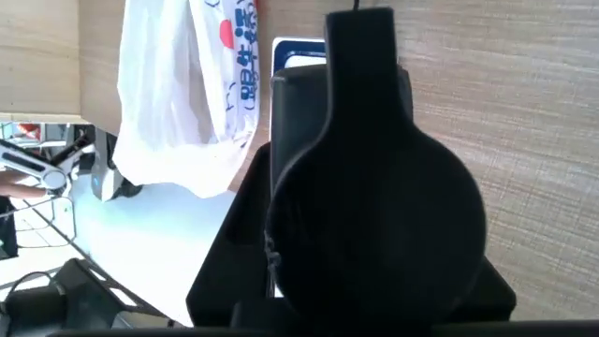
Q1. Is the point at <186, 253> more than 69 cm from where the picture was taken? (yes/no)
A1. Yes.

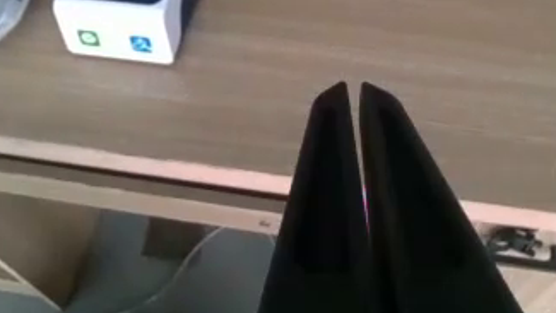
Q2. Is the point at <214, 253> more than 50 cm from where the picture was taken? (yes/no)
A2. Yes.

